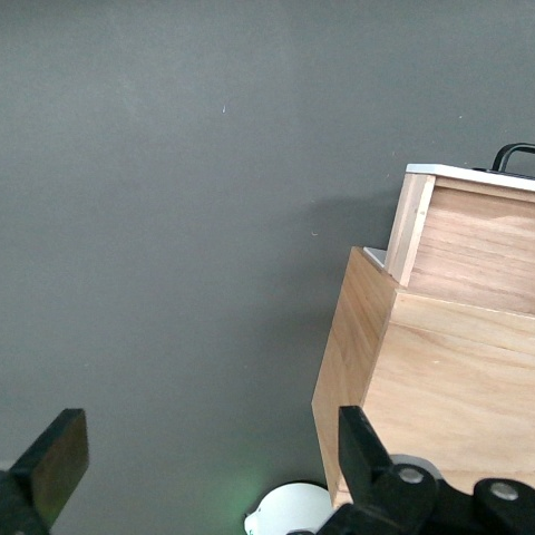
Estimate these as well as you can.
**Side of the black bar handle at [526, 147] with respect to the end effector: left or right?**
right

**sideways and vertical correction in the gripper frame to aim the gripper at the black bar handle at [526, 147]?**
right by 28.5cm / up by 16.0cm

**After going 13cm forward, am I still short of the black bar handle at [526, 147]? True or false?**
true

